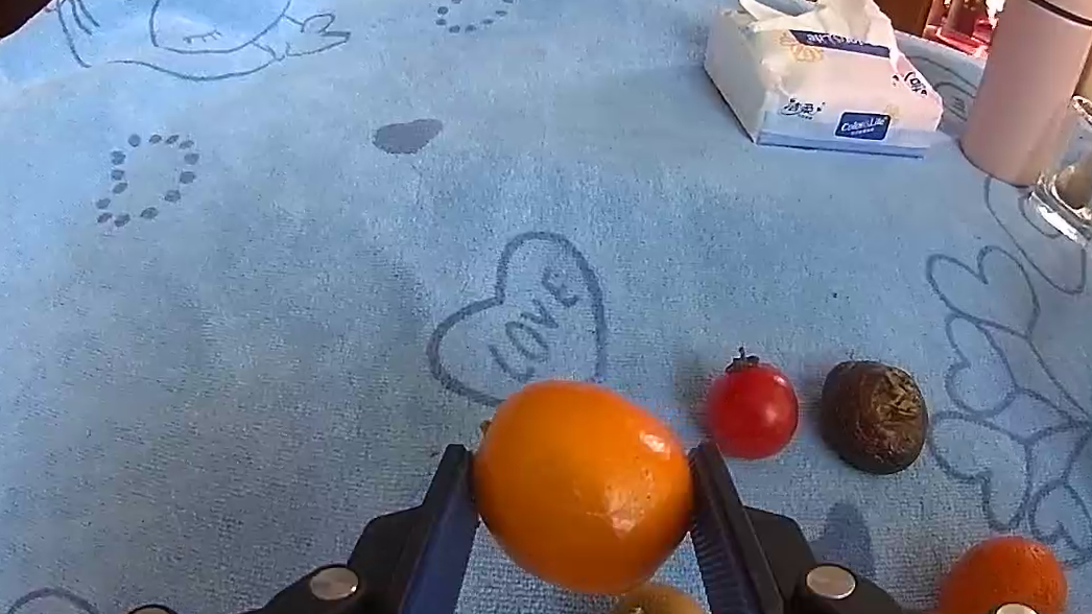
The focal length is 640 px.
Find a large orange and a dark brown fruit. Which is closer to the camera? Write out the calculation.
Large orange: at (578, 481), depth ~ 10.0 cm
Dark brown fruit: at (875, 420), depth ~ 18.4 cm
Comparison: 10.0 < 18.4
Closer: large orange
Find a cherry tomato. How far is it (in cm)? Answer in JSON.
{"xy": [753, 401], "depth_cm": 18.2}
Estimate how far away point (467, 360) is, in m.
0.202
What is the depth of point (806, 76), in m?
0.309
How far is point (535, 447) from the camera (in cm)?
10.3
